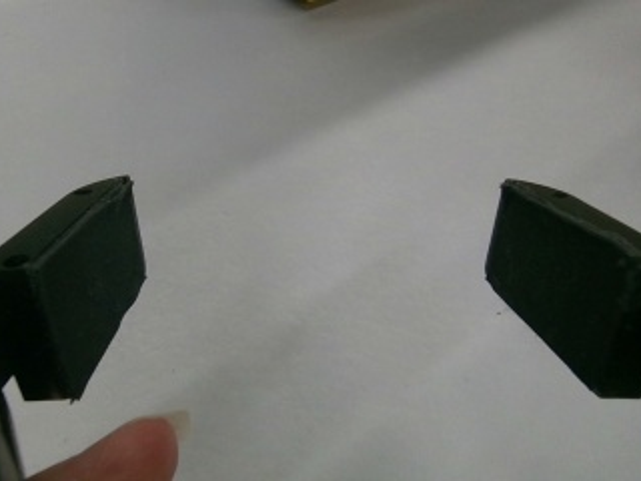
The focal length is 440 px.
Report the depth value at point column 393, row 255. Give it in centimetres. Format: JSON
=> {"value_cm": 17.2}
How far is point column 633, row 267 from me, looking through this camera (centimetres)? Format: JSON
=> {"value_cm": 6.9}
Is point column 589, row 21 out past 40 cm from the camera? Format: JSON
=> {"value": false}
Distance of point column 293, row 39 from the lens (centimetres)? Format: JSON
=> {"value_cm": 23.8}
Find the distance between point column 621, row 373 and the camera. Give it in centimetres. Format: JSON
=> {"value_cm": 7.5}
Estimate the distance between the camera and point column 397, row 139. Give it in centimetres. Format: JSON
=> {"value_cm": 20.4}
How far off is point column 3, row 231 from whoever took this picture (centimetres)? Format: JSON
=> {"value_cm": 16.6}
